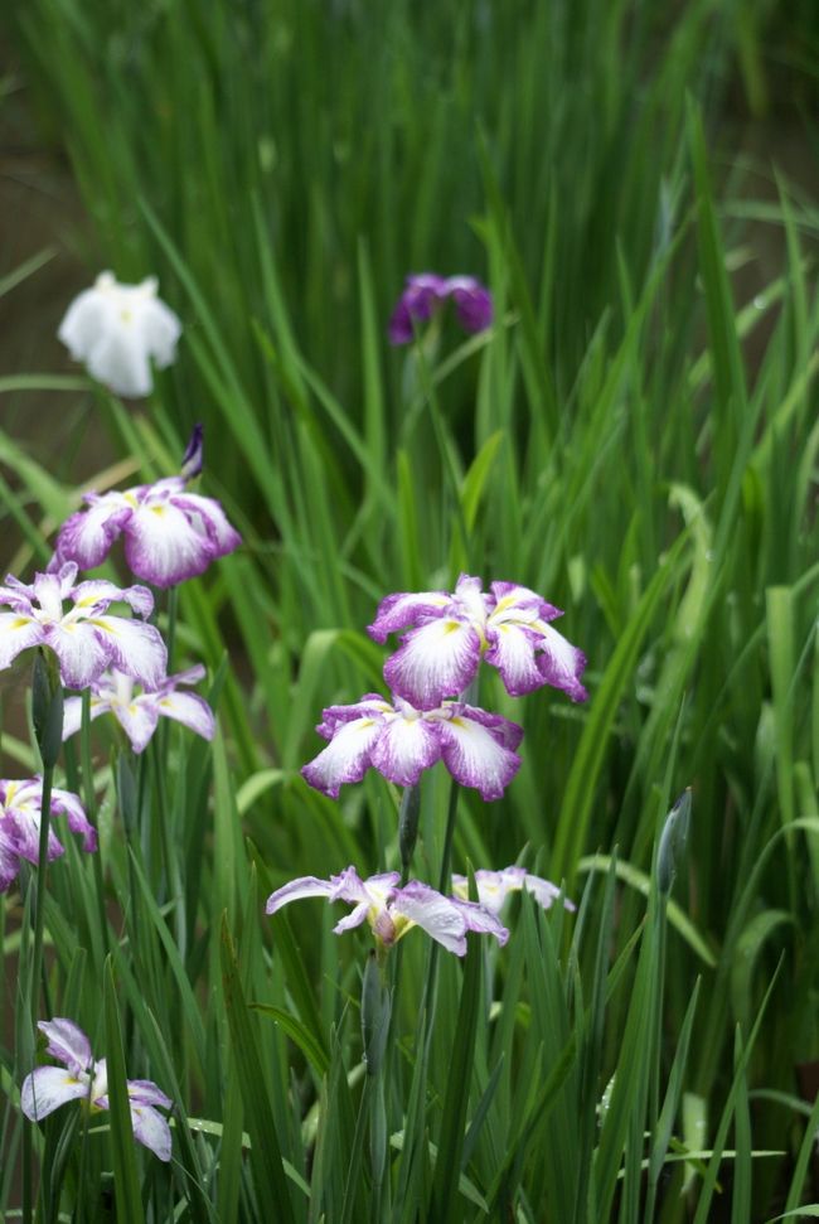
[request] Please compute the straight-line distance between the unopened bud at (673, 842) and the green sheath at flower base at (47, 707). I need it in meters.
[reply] roughly 0.38 meters
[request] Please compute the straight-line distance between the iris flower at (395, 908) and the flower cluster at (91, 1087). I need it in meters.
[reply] roughly 0.22 meters
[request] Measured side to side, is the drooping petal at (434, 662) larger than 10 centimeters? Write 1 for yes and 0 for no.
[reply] 0
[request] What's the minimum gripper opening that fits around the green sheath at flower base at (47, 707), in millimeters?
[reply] Somewhere near 18 millimeters.
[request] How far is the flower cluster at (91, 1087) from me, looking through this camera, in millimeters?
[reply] About 1371 millimeters.
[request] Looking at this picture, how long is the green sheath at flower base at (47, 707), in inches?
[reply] 3 inches end to end.
